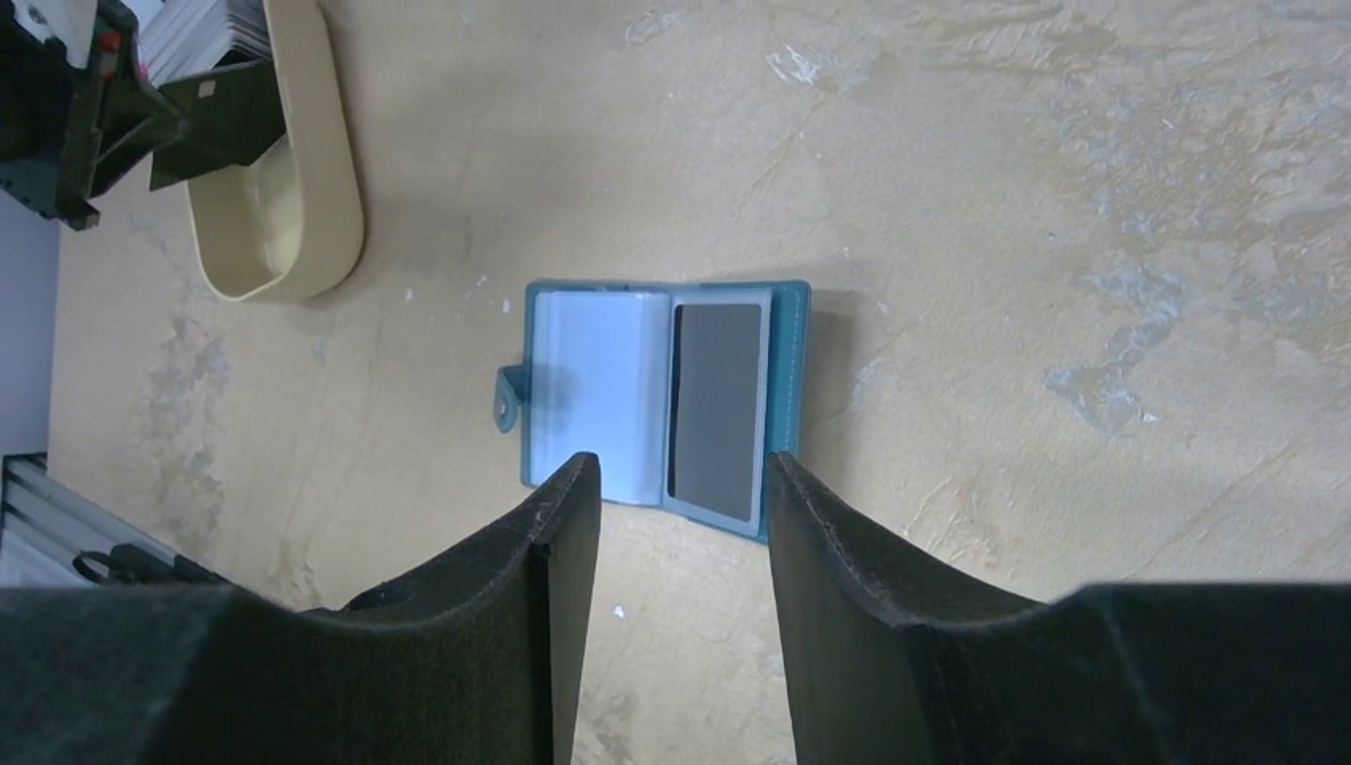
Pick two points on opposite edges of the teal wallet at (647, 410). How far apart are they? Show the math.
True size ≈ 10.1 cm
Opposite edges: (641, 504), (657, 283)
Size in the image = √((657 - 641)² + (504 - 283)²) = 222 px
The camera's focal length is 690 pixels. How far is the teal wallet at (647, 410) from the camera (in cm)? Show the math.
Depth = focal length · true size / size in the image = 690 · 10.1 / 222 = 31.4 cm
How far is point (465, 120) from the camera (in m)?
0.367
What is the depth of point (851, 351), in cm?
28.1
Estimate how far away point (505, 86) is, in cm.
35.3
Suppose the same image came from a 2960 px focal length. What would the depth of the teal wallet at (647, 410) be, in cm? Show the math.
Depth = focal length · true size / size in the image = 2960 · 10.1 / 222 = 134.7 cm
